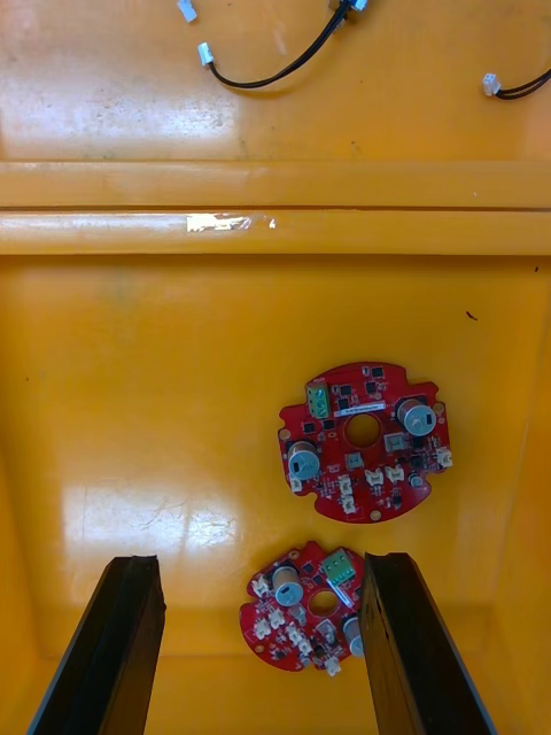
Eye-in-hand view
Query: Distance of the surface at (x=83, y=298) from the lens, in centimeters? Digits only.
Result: 23.2
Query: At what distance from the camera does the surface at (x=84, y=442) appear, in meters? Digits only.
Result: 0.256
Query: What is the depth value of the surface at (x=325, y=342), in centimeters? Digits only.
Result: 23.8
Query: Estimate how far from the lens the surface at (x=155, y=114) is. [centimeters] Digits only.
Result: 20.6
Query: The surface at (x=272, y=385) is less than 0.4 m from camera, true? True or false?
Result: true
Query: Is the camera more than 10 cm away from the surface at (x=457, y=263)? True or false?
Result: true
